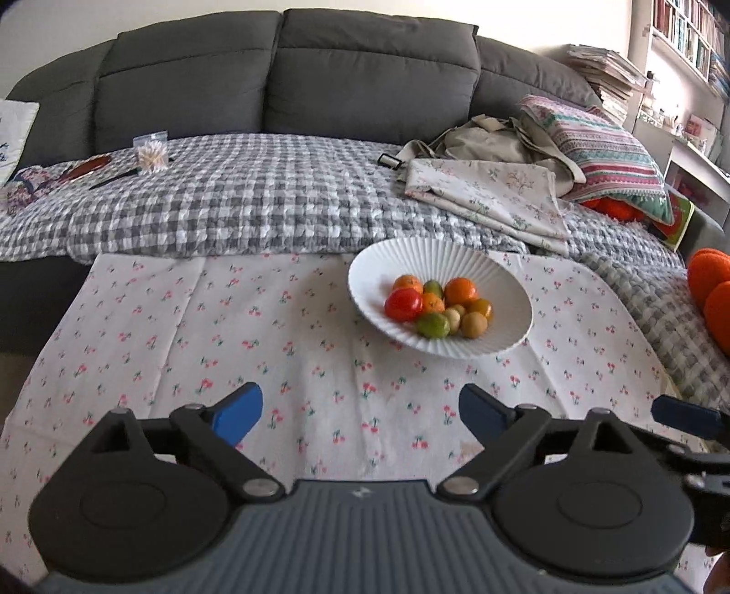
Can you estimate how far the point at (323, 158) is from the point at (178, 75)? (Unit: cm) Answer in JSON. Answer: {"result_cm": 56.7}
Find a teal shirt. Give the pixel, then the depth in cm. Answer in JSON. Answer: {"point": null, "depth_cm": null}
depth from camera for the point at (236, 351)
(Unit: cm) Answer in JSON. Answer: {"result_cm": 32.5}
